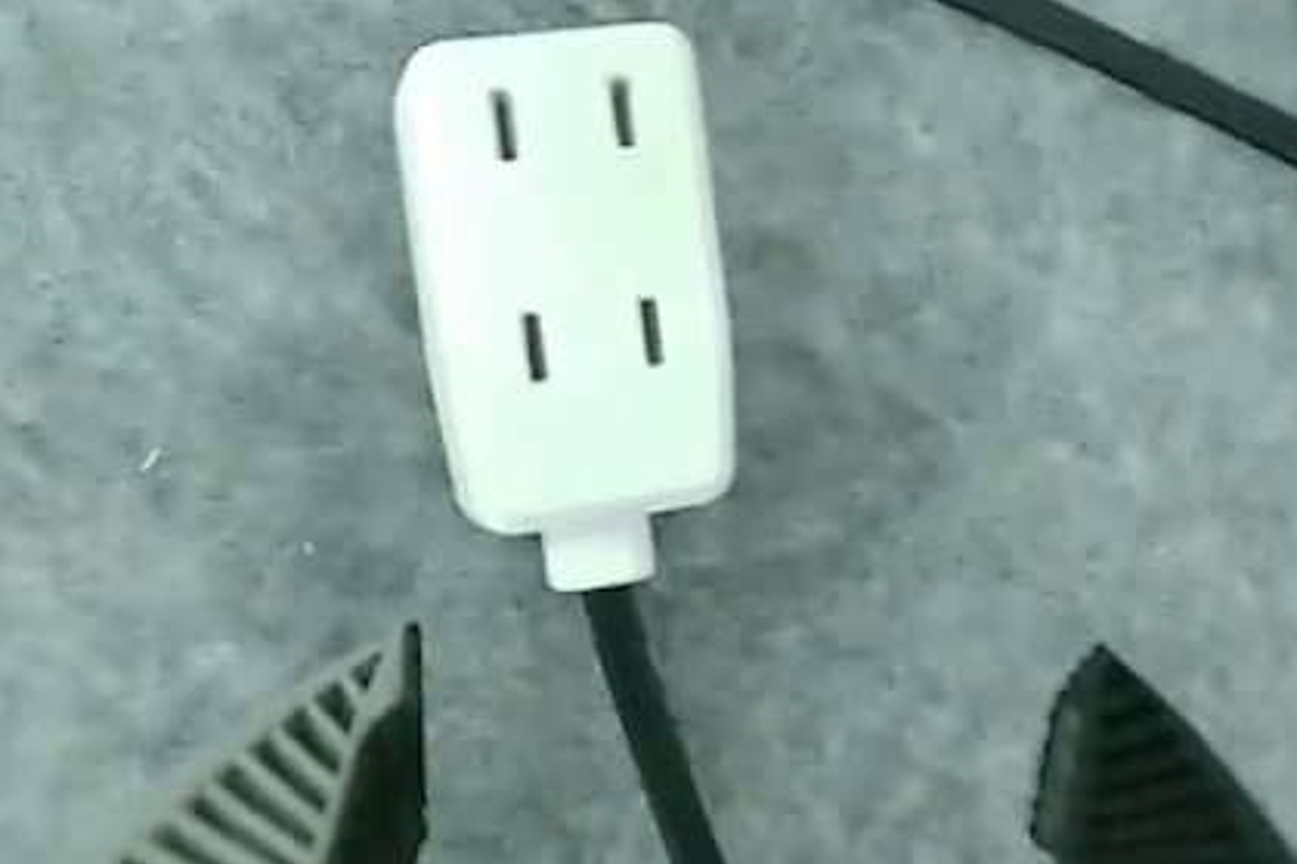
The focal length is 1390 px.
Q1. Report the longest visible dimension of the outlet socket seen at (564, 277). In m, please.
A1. approximately 0.057m

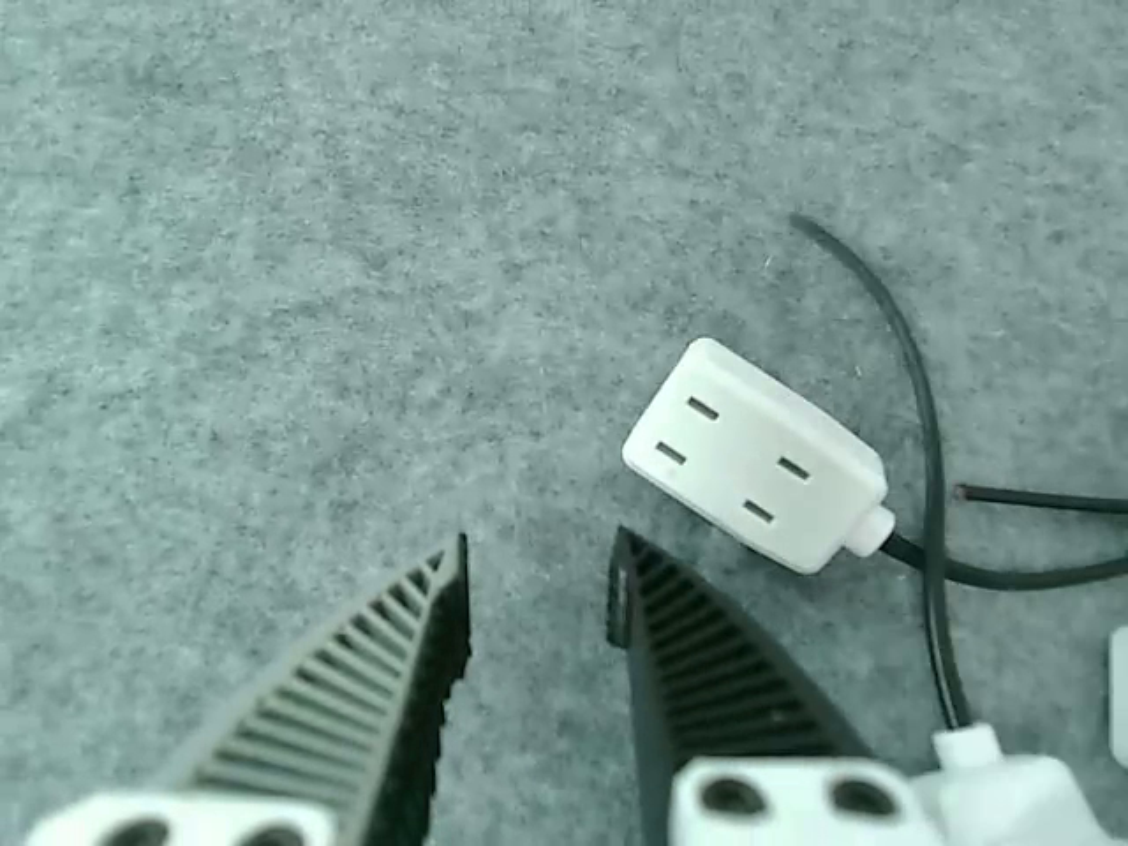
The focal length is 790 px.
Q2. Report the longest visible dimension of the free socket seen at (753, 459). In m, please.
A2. approximately 0.056m

